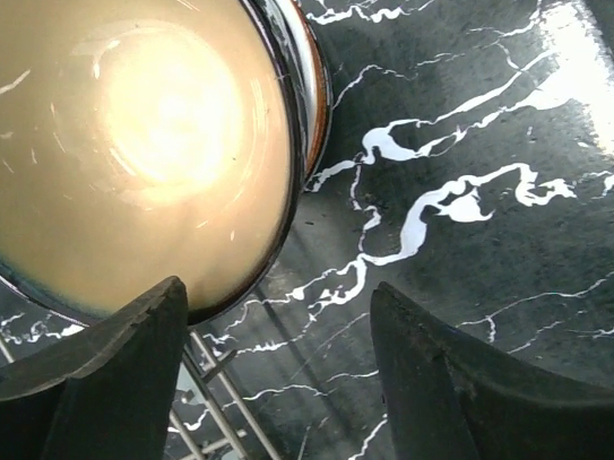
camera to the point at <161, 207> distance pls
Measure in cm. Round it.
17 centimeters

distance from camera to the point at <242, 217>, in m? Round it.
0.15 meters

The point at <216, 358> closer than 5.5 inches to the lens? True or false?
false

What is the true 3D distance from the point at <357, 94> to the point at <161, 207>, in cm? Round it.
12 centimeters

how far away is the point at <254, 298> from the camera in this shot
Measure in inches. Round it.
11 inches

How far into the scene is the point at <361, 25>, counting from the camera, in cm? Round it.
23 centimeters

